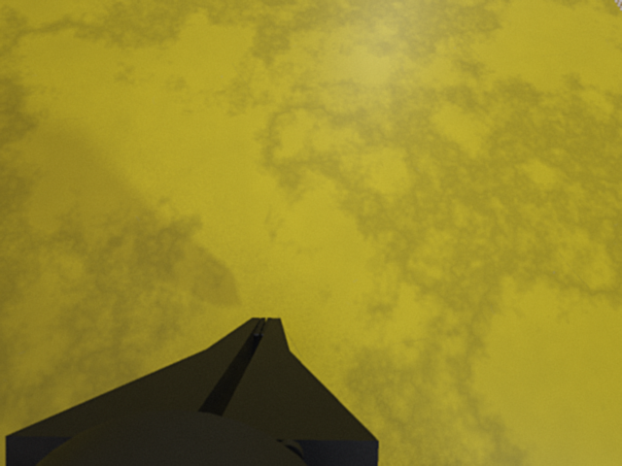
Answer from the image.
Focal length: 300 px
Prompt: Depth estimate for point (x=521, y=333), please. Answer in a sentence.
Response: The estimated depth of point (x=521, y=333) from the camera is 18.7 centimeters.

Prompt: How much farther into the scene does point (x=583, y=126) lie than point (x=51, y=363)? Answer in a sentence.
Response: From the viewpoint, point (x=583, y=126) is farther than point (x=51, y=363) by approximately 7.0 centimeters.

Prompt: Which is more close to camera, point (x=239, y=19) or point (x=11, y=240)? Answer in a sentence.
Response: Comparing point (x=239, y=19) and point (x=11, y=240), the smaller distance from the camera belongs to point (x=11, y=240).

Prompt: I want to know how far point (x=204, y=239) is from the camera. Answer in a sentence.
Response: Looking through the camera, point (x=204, y=239) is about 19.1 centimeters away.

